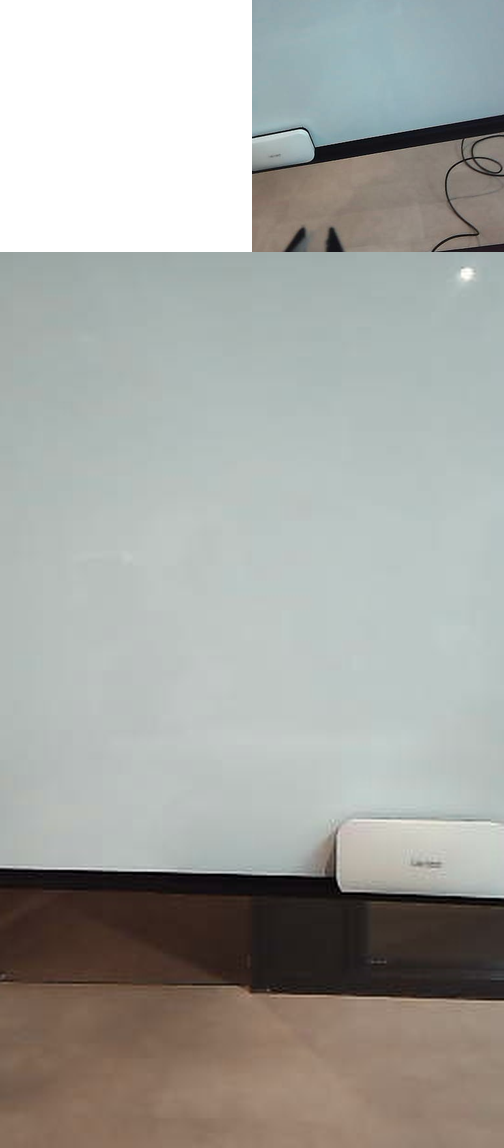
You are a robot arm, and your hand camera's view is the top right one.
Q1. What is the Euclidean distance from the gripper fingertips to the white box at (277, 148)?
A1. approximately 42.1 centimeters

